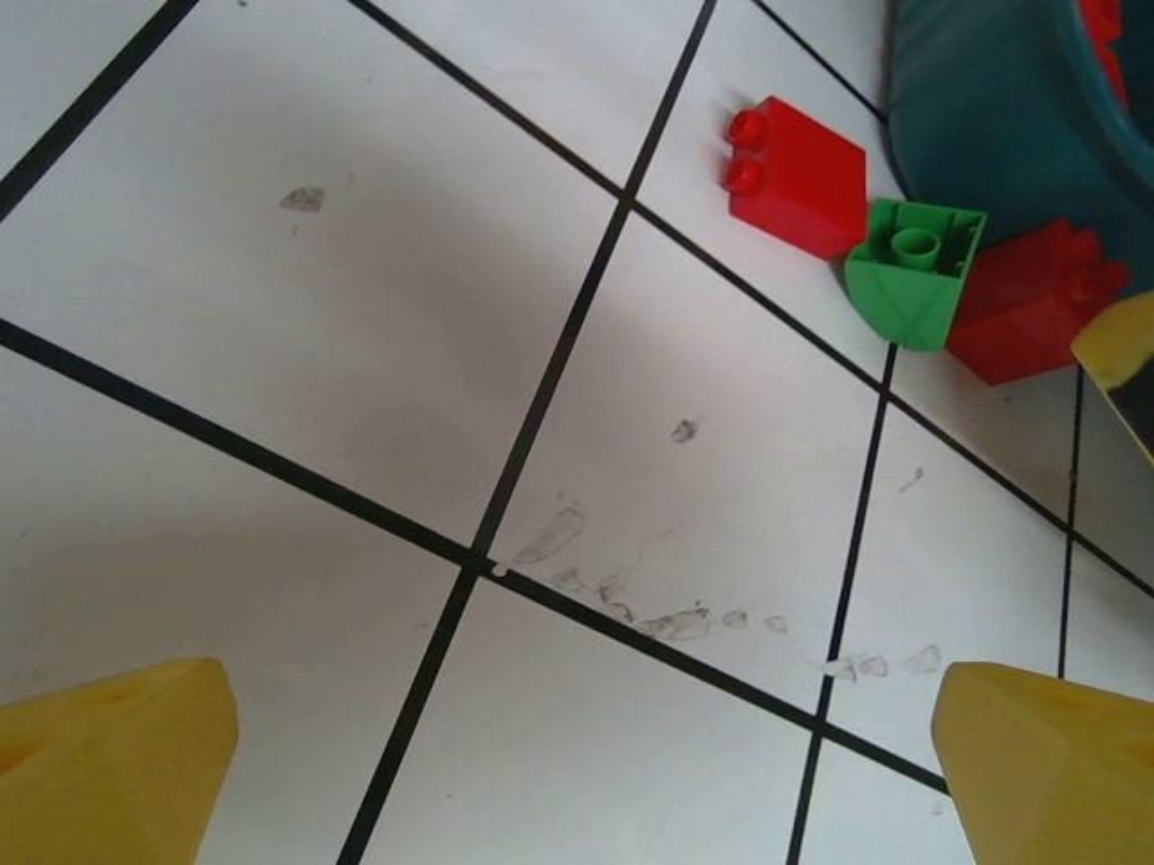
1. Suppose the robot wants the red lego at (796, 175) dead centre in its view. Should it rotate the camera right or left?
right
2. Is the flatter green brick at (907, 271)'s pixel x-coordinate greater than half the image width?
yes
